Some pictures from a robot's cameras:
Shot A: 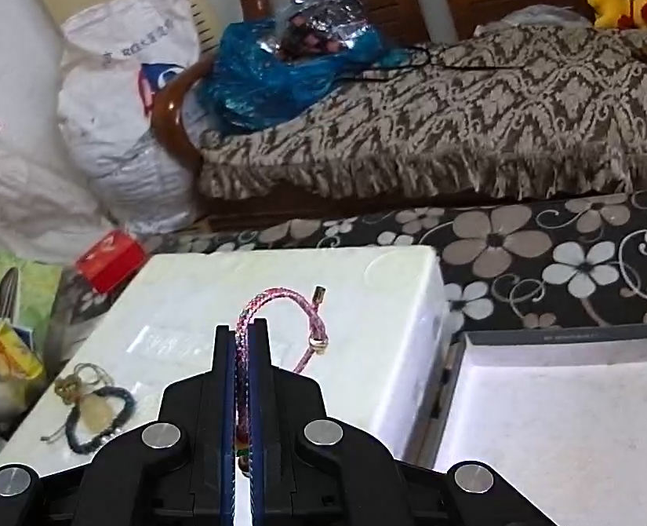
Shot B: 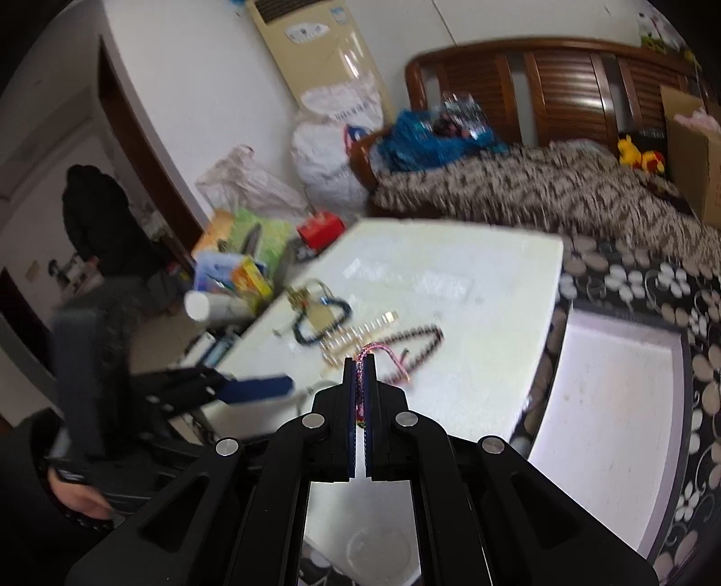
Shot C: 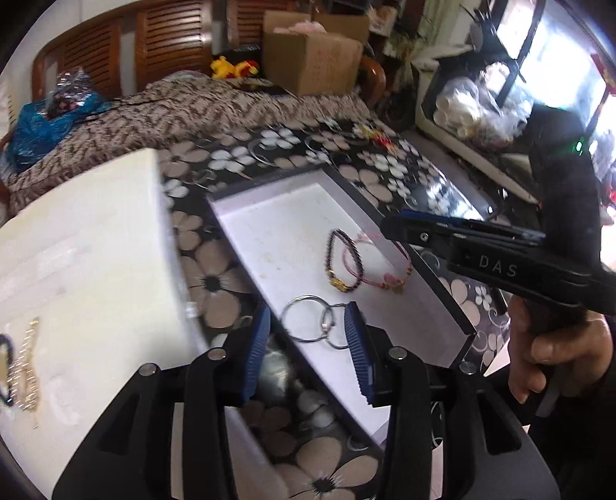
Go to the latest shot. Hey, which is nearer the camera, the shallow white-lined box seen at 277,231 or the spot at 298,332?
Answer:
The spot at 298,332
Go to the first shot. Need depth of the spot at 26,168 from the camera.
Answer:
41.6 in
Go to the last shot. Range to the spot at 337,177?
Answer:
11.8 in
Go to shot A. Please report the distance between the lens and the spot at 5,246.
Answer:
45.5 in
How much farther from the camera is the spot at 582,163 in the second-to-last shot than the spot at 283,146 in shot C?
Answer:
12.2 in
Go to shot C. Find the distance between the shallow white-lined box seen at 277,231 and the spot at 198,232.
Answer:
3.7 in
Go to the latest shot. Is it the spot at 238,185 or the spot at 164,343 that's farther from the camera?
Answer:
The spot at 238,185
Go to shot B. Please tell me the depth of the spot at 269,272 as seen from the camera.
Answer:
19.4 in
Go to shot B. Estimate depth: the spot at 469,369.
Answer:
7.1 in
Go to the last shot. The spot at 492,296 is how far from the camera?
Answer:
11.3 in
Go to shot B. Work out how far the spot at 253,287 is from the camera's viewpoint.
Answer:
18.2 in
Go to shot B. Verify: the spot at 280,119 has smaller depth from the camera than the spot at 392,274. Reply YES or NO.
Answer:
NO
